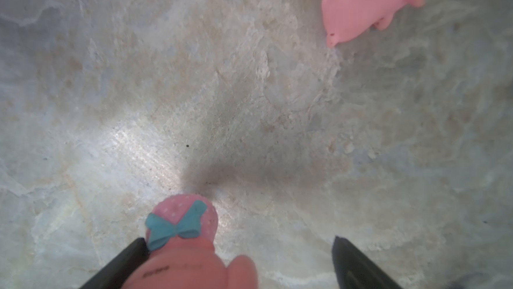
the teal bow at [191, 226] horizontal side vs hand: left
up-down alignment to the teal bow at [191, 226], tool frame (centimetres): 1.6 up
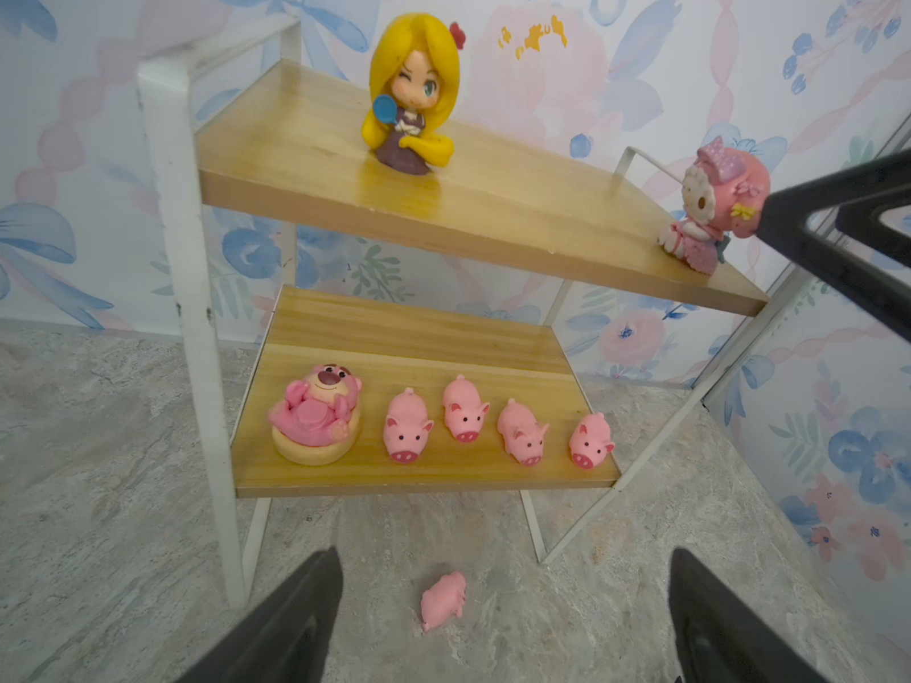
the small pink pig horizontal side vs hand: left
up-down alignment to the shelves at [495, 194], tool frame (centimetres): 6.4 up
